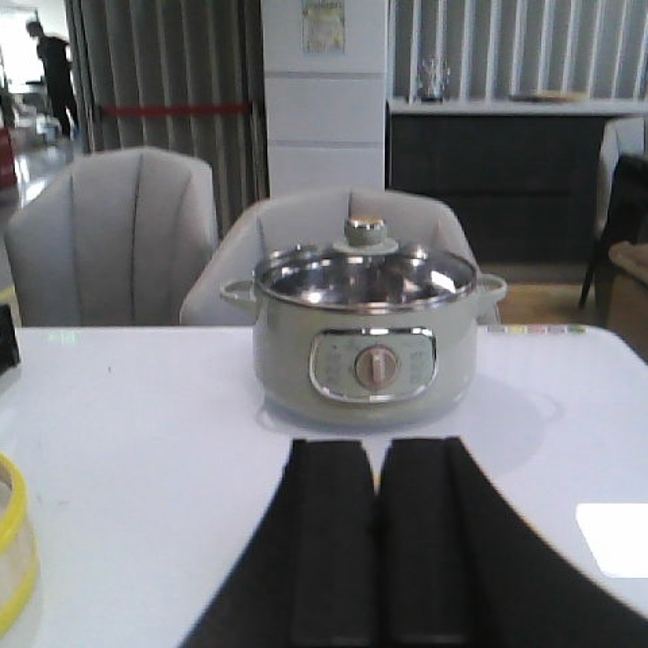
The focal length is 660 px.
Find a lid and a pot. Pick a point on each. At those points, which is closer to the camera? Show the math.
Lid: pixel (342, 276), depth ≈ 68.9 cm
Pot: pixel (366, 317), depth ≈ 60.2 cm
Compare the depths: 60.2 < 68.9
Closer: pot
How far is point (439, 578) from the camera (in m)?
0.08
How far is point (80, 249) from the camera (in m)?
1.55
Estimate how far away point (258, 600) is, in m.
0.07
